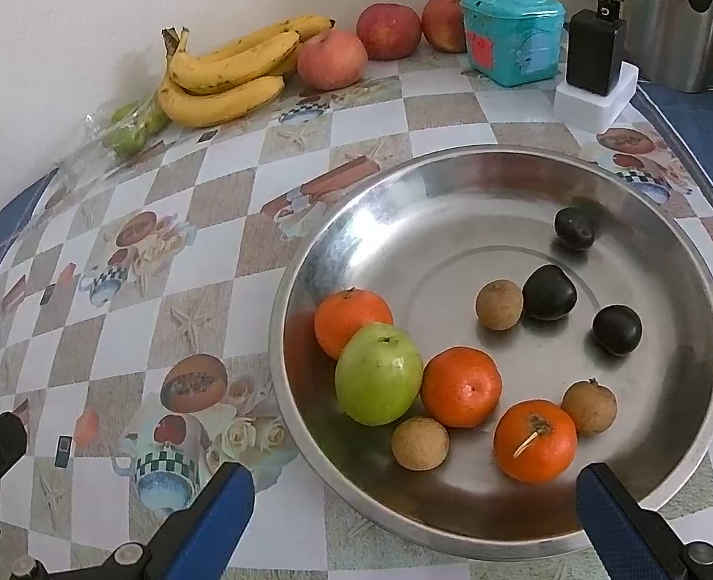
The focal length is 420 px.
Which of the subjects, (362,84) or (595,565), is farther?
(362,84)

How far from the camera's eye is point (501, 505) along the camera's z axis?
0.517ft

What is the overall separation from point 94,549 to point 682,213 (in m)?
0.47

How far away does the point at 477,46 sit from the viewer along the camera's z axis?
34.6cm

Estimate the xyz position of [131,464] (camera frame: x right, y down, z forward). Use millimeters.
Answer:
(-149, 104, 222)

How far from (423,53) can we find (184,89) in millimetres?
286

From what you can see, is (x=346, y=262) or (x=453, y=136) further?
(x=453, y=136)

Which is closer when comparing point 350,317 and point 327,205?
point 350,317

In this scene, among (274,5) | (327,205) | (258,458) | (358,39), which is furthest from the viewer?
(274,5)

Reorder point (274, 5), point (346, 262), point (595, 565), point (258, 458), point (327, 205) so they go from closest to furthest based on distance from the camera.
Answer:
point (595, 565) < point (258, 458) < point (346, 262) < point (327, 205) < point (274, 5)

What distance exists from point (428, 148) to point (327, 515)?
0.27m

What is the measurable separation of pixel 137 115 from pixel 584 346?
0.52 metres

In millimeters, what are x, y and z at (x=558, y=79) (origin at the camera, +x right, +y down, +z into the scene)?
(194, -224, 349)

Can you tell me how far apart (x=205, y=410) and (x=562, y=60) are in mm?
472

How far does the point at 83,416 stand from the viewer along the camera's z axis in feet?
0.84

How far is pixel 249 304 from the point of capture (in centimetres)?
26.9

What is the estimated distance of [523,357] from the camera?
201mm

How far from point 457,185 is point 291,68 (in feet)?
0.98

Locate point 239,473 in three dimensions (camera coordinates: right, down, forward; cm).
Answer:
(-3.2, 4.7, 10.0)

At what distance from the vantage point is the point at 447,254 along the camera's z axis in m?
0.25

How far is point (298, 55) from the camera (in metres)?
0.40

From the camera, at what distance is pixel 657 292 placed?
7.50 inches

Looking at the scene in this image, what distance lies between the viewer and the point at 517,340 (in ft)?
0.68
